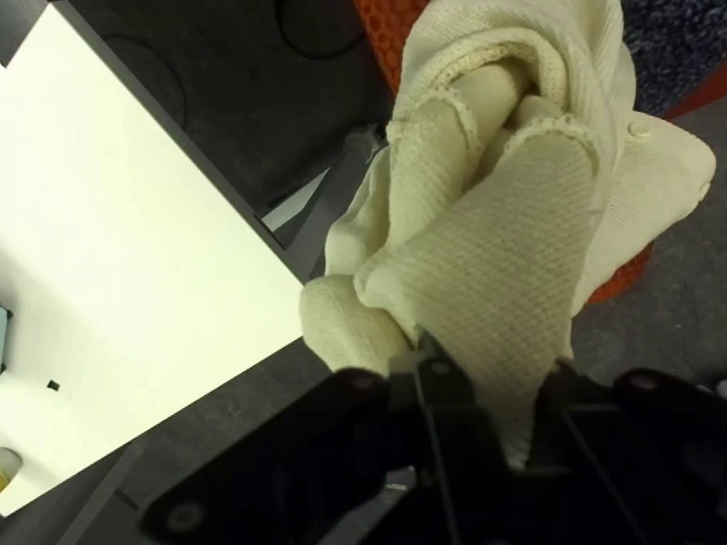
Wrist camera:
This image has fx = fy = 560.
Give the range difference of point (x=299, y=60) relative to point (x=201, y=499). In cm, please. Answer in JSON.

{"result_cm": 131.3}

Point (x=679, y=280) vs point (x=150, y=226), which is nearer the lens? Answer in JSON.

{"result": "point (x=150, y=226)"}

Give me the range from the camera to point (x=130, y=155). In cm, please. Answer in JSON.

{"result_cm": 70.5}

